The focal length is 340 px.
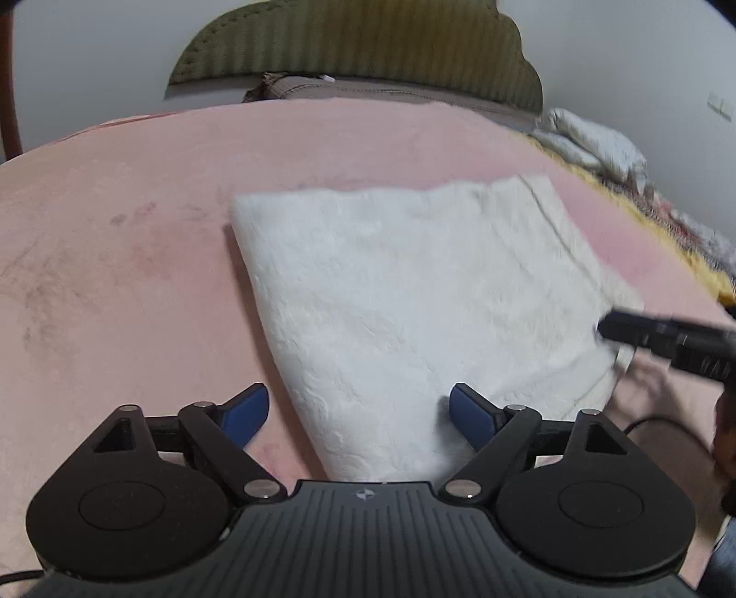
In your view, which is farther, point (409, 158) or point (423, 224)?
point (409, 158)

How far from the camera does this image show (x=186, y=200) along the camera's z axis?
27.0 centimetres

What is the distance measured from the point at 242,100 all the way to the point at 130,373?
4.496 feet

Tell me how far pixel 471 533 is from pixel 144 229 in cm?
29.3

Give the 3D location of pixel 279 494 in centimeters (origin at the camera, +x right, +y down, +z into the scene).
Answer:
(-1.8, 3.7, 6.1)

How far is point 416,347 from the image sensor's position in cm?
16.9

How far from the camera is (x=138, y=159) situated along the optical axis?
1.036ft

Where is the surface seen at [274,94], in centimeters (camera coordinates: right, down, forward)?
(-31.3, -73.2, 95.9)

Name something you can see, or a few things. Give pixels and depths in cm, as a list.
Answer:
- yellow cover [643, 229]: 48.0 cm
- pink blanket [116, 257]: 20.4 cm
- white pants [413, 295]: 19.3 cm

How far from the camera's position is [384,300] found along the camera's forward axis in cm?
18.3

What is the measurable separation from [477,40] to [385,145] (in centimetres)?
146.1

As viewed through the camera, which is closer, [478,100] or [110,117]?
[110,117]

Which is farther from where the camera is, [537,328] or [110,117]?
[110,117]

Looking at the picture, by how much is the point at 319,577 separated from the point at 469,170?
475mm

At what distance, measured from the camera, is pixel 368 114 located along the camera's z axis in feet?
1.81

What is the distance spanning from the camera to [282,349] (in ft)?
0.50

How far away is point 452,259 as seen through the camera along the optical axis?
22.3cm

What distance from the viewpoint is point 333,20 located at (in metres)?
0.99
